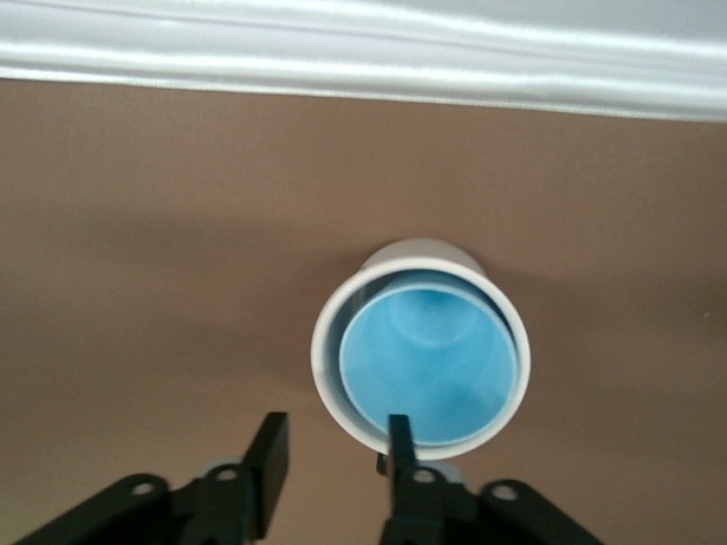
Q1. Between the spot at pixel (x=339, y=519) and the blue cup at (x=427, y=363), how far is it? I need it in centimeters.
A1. 13.7 cm

